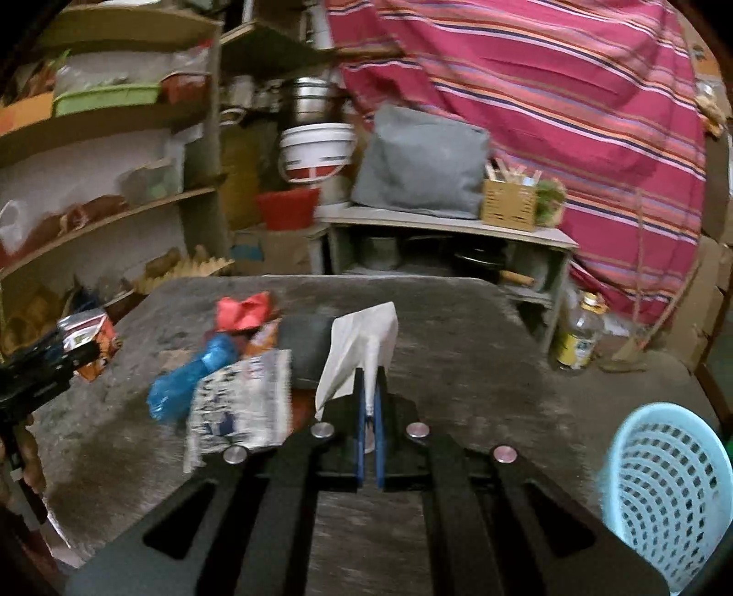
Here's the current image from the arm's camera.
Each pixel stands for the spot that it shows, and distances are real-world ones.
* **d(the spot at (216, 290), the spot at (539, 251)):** 33.7 in.
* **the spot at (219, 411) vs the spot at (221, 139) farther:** The spot at (221, 139).
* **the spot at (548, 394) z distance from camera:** 9.4 in.
